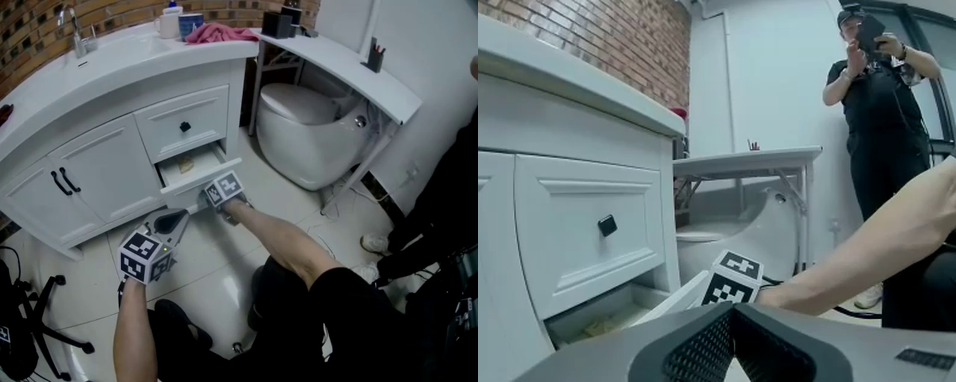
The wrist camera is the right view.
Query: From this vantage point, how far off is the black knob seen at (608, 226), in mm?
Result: Its depth is about 280 millimeters.
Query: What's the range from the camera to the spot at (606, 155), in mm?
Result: That's 298 millimeters.
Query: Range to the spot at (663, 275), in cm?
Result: Somewhere near 41.6 centimeters.
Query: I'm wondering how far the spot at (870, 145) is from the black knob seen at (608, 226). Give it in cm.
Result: They're about 99.4 centimeters apart.
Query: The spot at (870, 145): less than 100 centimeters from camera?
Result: Yes
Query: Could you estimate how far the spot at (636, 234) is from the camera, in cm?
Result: Looks like 35.0 centimeters.
